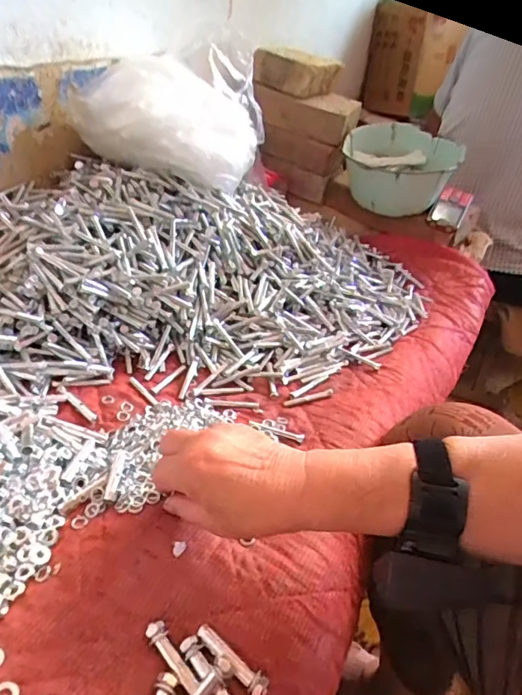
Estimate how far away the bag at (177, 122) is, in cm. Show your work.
Opposite edges: (66, 112), (261, 112)
Actual size ≈ 25.9 cm
Size in the image = 261 − 66 = 195 px
Focal length ≈ 500 px
Distance from the camera = focal length × actual size / size in the image = 500 × 25.9 / 195 = 66.4 cm
